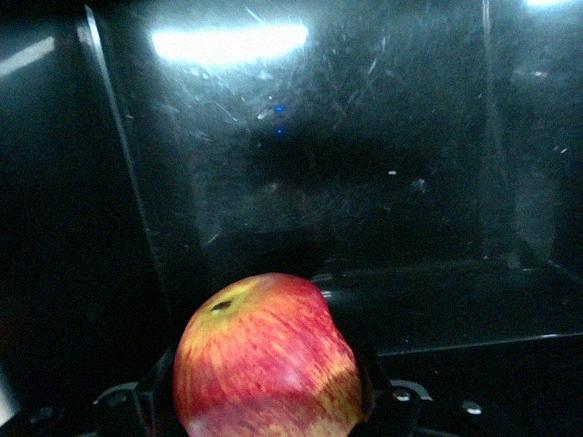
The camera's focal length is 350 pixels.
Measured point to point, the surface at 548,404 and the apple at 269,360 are 0.180 m apart.
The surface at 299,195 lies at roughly 0.188 m from the camera.
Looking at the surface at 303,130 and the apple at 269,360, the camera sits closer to the apple at 269,360.
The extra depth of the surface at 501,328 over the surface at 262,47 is 0.053 m.
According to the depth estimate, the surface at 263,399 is 0.104 m from the camera.
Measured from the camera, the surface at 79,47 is 0.155 m away.
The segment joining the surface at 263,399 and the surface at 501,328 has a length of 0.178 m.
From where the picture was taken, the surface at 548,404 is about 0.193 m away.
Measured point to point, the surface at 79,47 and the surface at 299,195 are 0.121 m apart.
